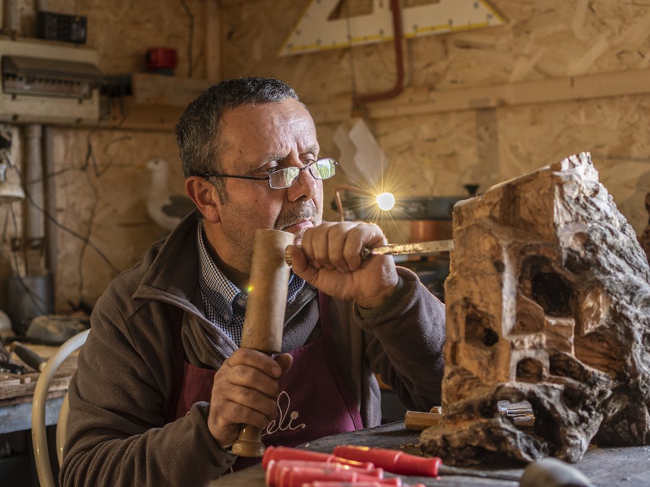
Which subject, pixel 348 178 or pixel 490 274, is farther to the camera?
pixel 348 178

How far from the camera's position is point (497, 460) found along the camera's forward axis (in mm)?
1163

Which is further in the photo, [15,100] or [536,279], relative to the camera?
[15,100]

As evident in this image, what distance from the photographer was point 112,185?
4.10 metres

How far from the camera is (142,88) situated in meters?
3.92

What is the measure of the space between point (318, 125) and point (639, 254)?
2.87m

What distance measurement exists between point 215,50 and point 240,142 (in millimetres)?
2773

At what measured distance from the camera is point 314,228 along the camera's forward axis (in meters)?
1.39

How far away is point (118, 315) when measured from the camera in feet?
5.70

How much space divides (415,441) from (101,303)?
0.88 meters

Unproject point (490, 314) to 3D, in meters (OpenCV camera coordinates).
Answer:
(0.26, 0.11, 1.16)

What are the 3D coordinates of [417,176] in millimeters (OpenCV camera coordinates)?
(452, -326, 3680)

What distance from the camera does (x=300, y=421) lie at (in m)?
1.75

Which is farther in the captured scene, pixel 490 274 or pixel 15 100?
pixel 15 100

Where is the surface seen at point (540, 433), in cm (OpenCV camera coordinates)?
(35, 31, 122)

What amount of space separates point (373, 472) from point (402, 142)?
2851 millimetres

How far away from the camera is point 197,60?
4395 mm

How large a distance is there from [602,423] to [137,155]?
340 cm

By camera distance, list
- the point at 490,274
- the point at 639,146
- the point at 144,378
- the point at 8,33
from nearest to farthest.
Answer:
the point at 490,274 < the point at 144,378 < the point at 639,146 < the point at 8,33

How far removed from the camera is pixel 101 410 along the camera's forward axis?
162 centimetres

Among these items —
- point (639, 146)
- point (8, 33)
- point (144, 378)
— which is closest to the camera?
point (144, 378)

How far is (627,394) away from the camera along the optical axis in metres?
1.23

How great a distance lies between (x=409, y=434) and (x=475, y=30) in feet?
8.37
